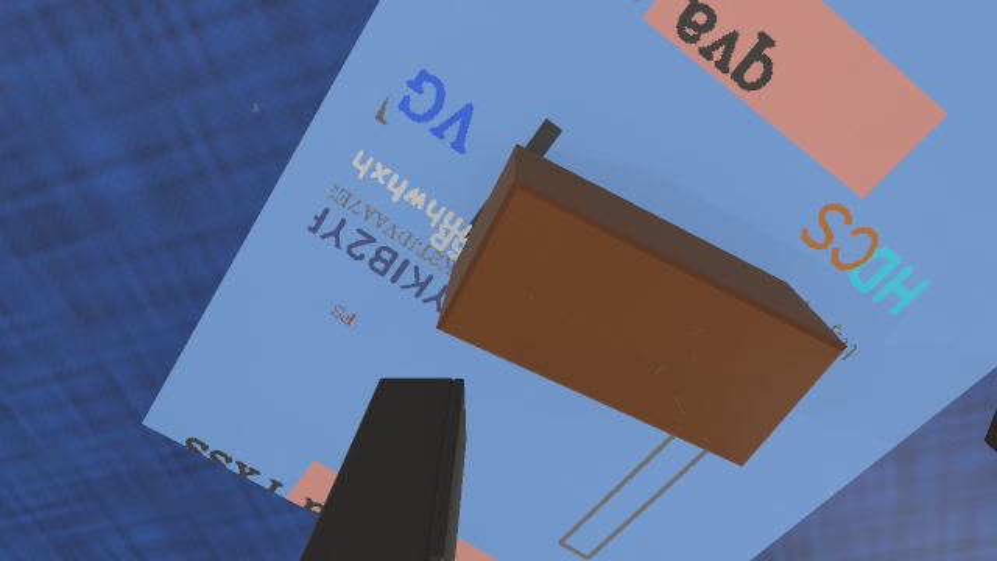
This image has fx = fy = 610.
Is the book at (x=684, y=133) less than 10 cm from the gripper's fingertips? Yes
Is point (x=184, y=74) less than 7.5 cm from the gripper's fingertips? No
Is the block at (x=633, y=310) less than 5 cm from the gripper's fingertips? Yes
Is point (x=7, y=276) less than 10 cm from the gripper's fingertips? No
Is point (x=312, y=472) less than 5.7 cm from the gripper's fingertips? No
